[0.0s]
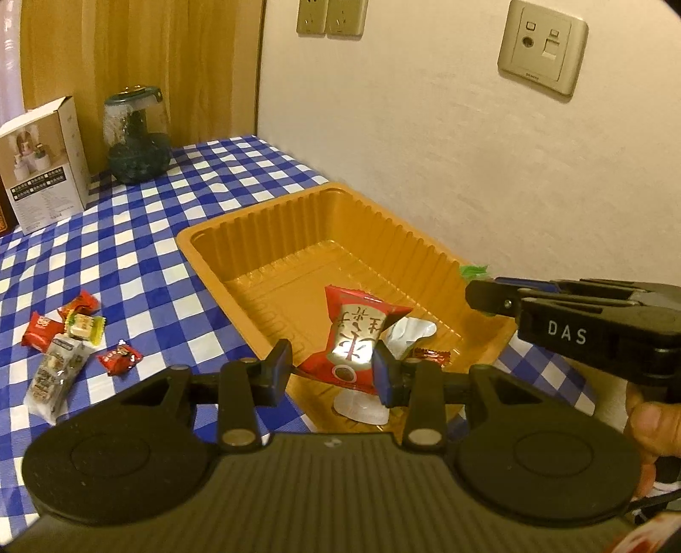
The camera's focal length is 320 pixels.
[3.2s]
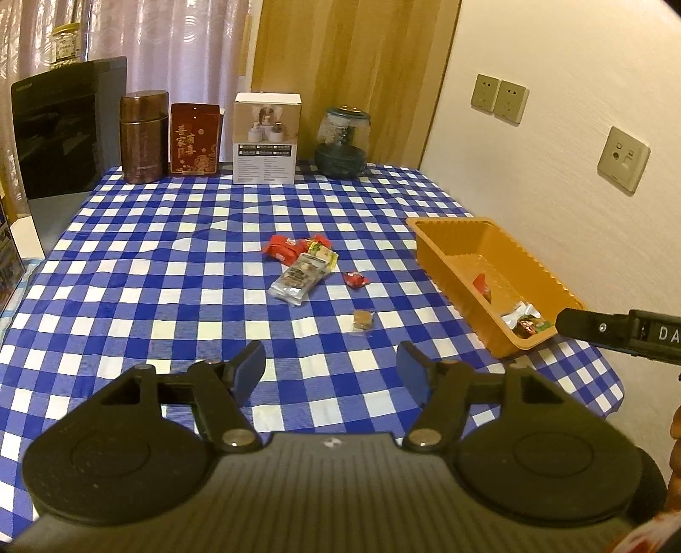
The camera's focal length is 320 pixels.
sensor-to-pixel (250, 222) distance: 0.53 m
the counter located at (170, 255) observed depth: 0.42 m
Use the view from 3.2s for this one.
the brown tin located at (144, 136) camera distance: 0.53 m
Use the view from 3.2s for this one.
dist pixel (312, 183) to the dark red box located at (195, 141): 0.28 m
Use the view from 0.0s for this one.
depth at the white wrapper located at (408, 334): 0.27 m
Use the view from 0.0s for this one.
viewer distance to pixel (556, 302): 0.11 m
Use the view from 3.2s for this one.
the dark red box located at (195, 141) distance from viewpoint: 0.59 m
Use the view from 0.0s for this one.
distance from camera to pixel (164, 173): 0.51 m
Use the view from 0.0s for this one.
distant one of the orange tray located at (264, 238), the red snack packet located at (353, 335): the orange tray
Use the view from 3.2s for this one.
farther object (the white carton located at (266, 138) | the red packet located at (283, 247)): the white carton
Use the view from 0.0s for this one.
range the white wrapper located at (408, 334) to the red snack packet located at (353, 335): 0.14 m
